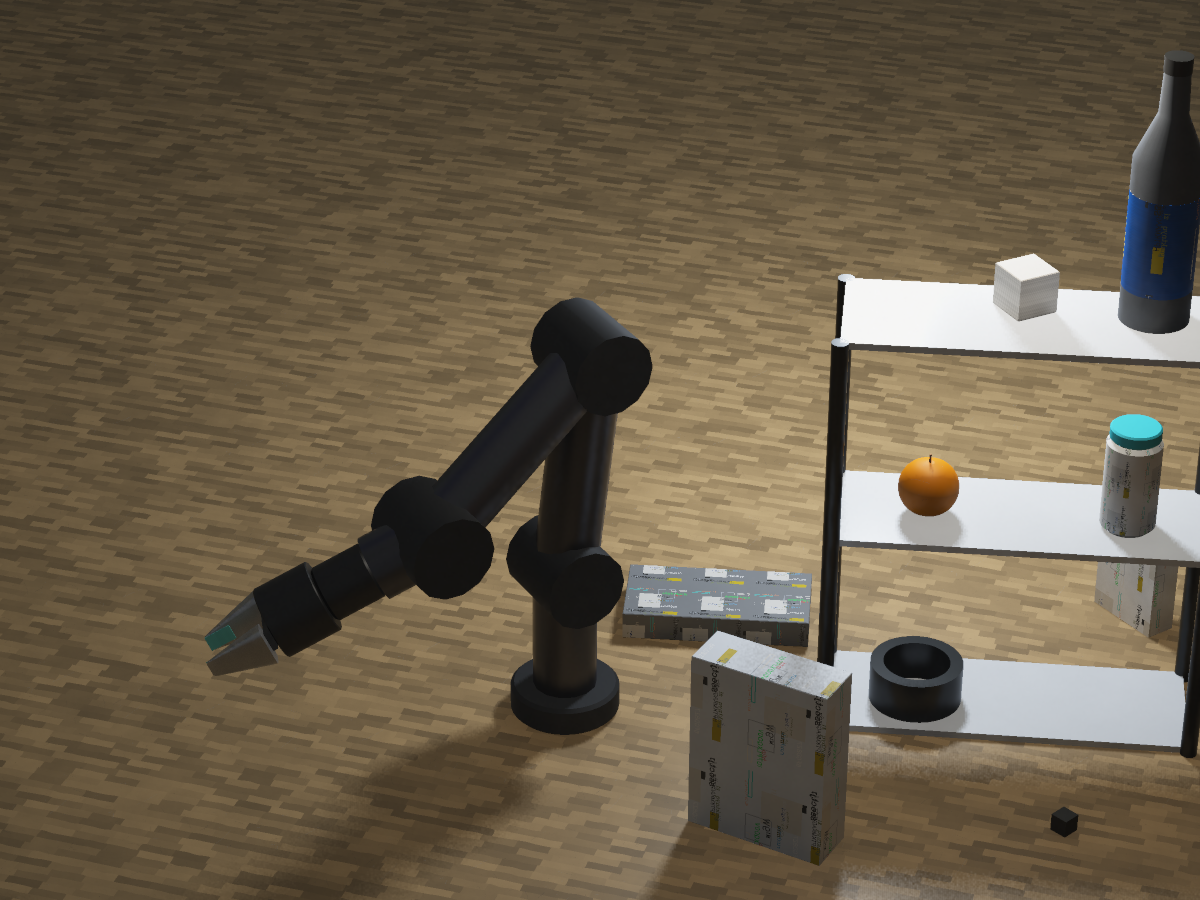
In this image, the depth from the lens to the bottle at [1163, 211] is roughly 337 cm.
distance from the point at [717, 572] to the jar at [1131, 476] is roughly 59 cm
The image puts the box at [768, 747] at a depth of 341 cm.
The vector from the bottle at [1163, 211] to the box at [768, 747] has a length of 69 cm.
